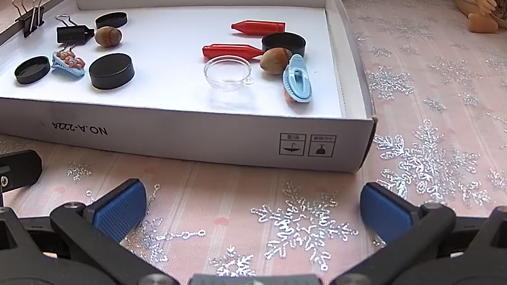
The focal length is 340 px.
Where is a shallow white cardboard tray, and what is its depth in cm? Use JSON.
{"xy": [168, 113], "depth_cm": 15.0}
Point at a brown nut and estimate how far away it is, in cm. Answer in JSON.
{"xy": [273, 60], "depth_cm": 22.9}
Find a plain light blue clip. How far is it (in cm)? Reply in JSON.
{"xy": [296, 79], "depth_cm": 21.7}
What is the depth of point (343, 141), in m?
0.15
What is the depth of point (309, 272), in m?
0.13
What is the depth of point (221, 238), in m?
0.14
